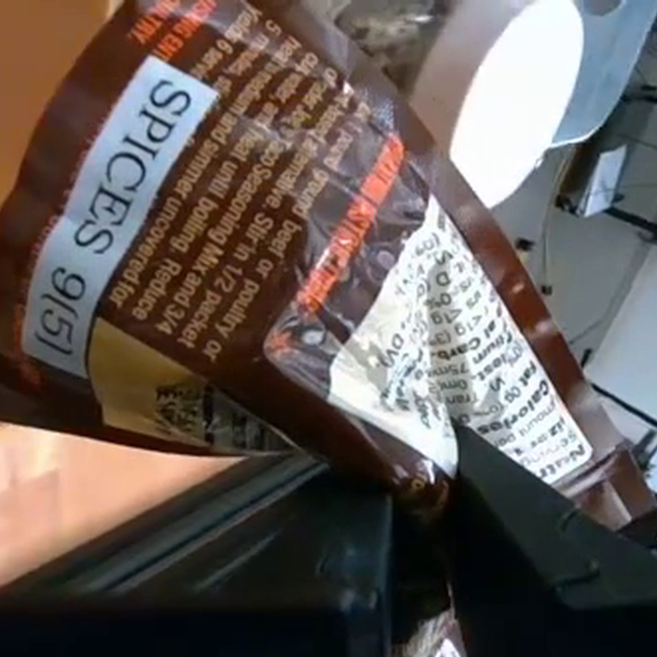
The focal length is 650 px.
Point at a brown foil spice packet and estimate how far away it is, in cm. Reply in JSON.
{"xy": [247, 249], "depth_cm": 7.7}
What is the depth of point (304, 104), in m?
0.078
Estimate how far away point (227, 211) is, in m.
0.076
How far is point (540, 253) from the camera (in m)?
3.236
